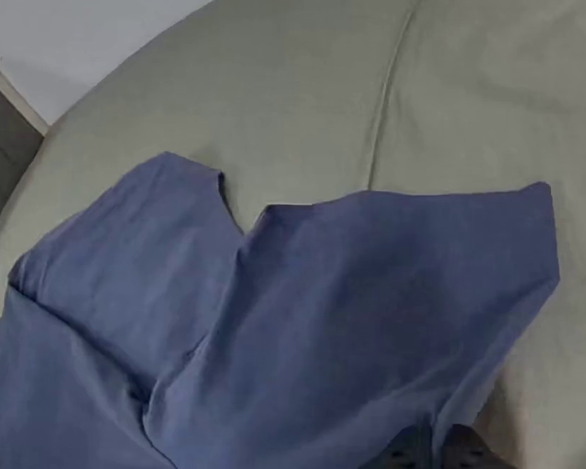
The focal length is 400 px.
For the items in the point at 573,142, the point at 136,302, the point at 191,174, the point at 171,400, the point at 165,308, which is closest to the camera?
the point at 573,142

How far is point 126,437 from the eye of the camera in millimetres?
208

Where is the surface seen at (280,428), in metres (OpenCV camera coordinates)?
(-0.009, 0.079, 0.158)

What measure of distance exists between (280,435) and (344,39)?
333mm

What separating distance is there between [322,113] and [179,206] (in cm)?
12.5

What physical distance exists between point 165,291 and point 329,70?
8.43 inches

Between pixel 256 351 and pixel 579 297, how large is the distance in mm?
144

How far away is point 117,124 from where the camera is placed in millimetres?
592

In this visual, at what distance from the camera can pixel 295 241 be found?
0.214 m

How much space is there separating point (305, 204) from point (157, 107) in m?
0.368

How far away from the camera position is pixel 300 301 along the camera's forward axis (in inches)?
7.38

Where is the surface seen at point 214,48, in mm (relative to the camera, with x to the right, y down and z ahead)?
(-127, -261, 553)

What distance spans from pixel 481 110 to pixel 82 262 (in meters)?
0.355

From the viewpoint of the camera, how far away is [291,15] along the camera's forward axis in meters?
0.479

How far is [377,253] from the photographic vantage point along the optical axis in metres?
0.182

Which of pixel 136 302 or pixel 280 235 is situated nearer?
pixel 280 235

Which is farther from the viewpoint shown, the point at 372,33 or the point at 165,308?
the point at 372,33

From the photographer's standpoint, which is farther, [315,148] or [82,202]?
[82,202]

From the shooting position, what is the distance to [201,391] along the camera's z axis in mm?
188

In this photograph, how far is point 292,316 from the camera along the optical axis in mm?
185

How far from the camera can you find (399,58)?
0.287 m

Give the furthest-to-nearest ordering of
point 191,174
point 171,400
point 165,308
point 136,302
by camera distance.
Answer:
point 191,174
point 136,302
point 165,308
point 171,400

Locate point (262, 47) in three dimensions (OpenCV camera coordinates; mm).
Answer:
(-47, -214, 449)
